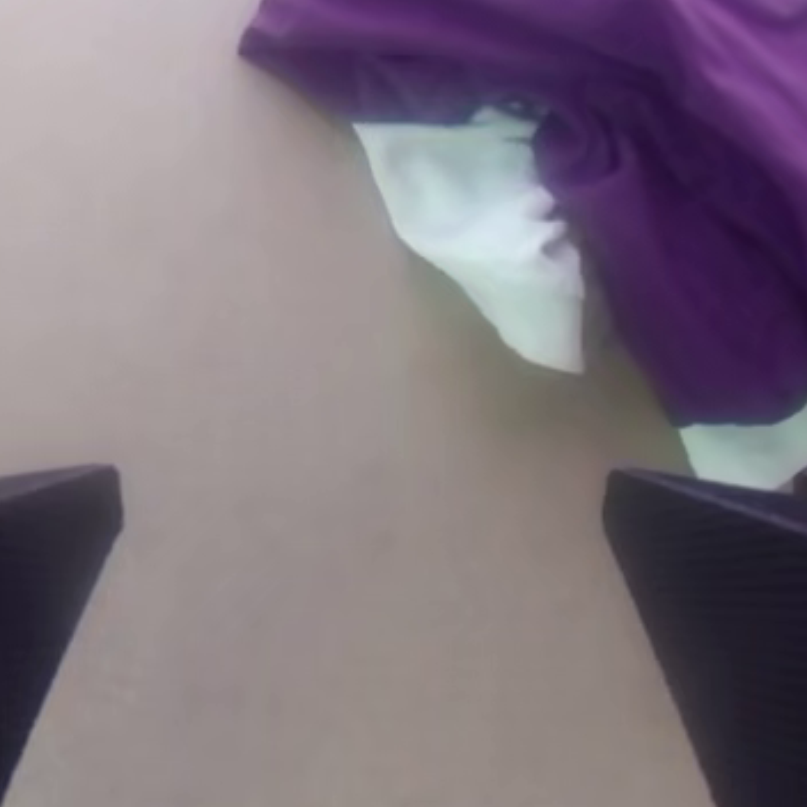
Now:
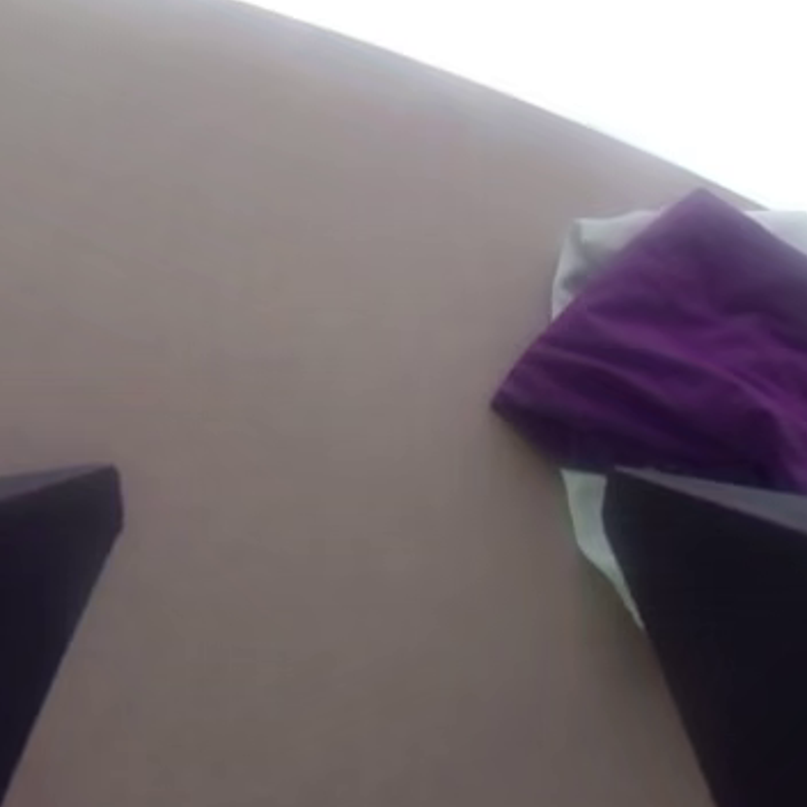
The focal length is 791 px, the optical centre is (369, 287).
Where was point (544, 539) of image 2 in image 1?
[356, 231]
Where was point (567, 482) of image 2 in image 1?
[365, 142]
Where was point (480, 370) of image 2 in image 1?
[223, 7]
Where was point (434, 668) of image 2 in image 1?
[208, 453]
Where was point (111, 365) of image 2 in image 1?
out of view
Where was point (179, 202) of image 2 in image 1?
out of view
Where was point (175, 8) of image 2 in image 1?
out of view
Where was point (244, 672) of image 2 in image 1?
out of view
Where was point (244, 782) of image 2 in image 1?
out of view
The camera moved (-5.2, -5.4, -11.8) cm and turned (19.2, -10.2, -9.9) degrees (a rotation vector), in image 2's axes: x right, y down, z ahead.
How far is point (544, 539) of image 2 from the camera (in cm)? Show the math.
Same point in image 1: (356, 231)
Lens distortion: too large to triangulate
Estimated depth: about 36.9 cm
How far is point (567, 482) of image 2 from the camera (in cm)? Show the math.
Same point in image 1: (365, 142)
Lens distortion: too large to triangulate
Estimated depth: about 38.4 cm
